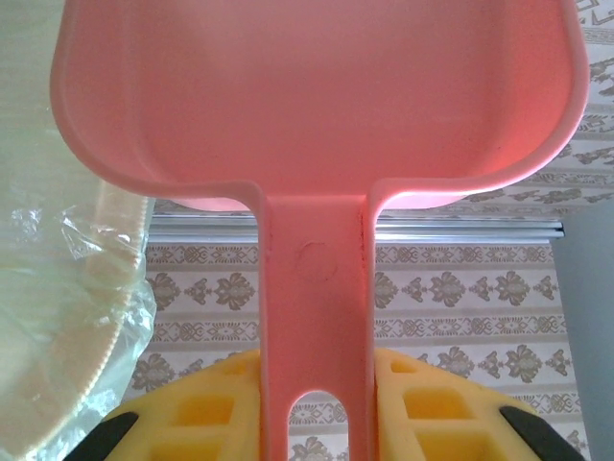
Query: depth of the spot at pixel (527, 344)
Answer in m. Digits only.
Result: 0.706
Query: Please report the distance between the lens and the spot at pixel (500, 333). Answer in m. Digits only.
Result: 0.707
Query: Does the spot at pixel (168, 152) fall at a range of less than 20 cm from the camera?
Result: Yes.
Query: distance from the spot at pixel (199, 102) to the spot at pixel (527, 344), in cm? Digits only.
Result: 78.2
